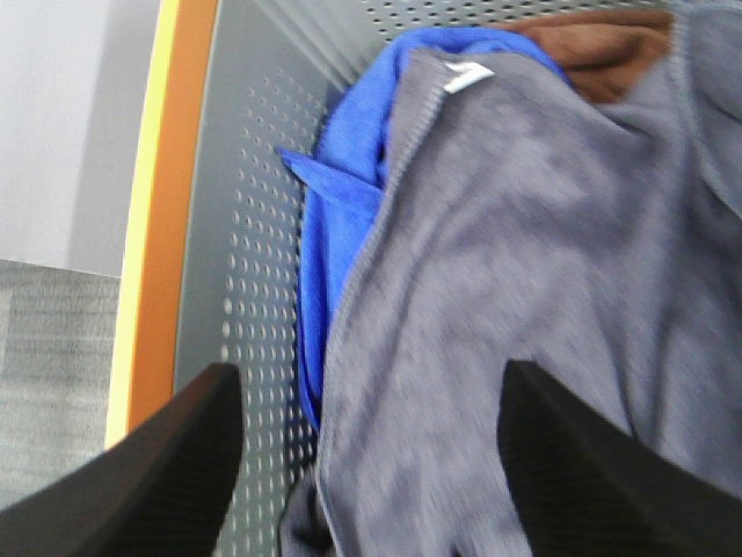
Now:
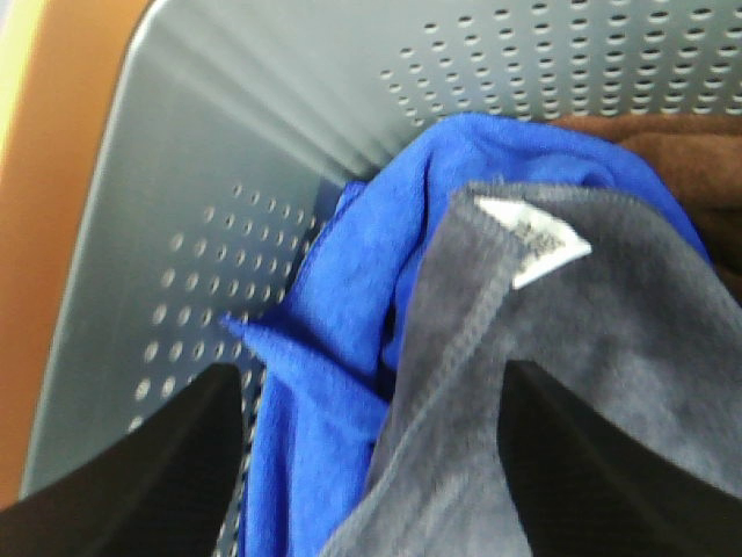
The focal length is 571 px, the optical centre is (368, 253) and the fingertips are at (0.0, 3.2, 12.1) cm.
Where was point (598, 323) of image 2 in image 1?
[502, 122]
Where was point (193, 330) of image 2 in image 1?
[262, 151]
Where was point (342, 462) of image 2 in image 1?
[358, 234]
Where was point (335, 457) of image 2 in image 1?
[354, 232]
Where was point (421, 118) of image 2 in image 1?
[390, 37]
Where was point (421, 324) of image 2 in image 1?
[398, 129]
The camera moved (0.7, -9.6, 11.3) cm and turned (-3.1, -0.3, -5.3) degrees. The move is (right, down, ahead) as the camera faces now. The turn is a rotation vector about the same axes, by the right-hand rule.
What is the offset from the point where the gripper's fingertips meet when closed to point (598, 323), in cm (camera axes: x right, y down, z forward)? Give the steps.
Match in image 1: (502, 122)
Lens distortion: small
Corrected for the turn = (502, 122) rotated by (3.1, 0.3, 5.3) degrees = (520, 102)
Disparity in y = 102 - 323 = -221 px
Pixels from centre = 102 - 253 = -151 px
Depth = (focal length × move down - pixels from centre × move ahead) / disparity = (571 × (-9.6) - (-151) × 11.3) / (-221) = (-5481.6 - (-1706.3)) / (-221) = -3775.3 / (-221) = 17.1 cm
Right of the camera = (x - centre x) × depth / focal length = (598 - 368) × 17.1 / 571 = 6.9 cm
Down from the camera = (y - centre y) × depth / focal length = (323 - 253) × 17.1 / 571 = 2.1 cm
From the fingertips = (right, down, depth) - fingertips = (6.9, 2.1, 17.1) - (0.0, 3.2, 12.1) = (6.9, -1.1, 5.0) cm
Is that point where the fingertips would close? no
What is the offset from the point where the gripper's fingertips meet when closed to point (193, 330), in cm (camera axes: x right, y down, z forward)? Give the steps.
Match in image 1: (262, 151)
Lens distortion: small
Corrected for the turn = (262, 151) rotated by (3.1, 0.3, 5.3) degrees = (275, 110)
Disparity in y = 110 - 330 = -220 px
Pixels from centre = 110 - 253 = -143 px
Depth = (focal length × move down - pixels from centre × move ahead) / disparity = (571 × (-9.6) - (-143) × 11.3) / (-220) = (-5481.6 - (-1615.9)) / (-220) = -3865.7 / (-220) = 17.6 cm
Right of the camera = (x - centre x) × depth / focal length = (193 - 368) × 17.6 / 571 = -5.4 cm
Down from the camera = (y - centre y) × depth / focal length = (330 - 253) × 17.6 / 571 = 2.4 cm
From the fingertips = (right, down, depth) - fingertips = (-5.4, 2.4, 17.6) - (0.0, 3.2, 12.1) = (-5.4, -0.8, 5.5) cm
Is that point where the fingertips would close? no
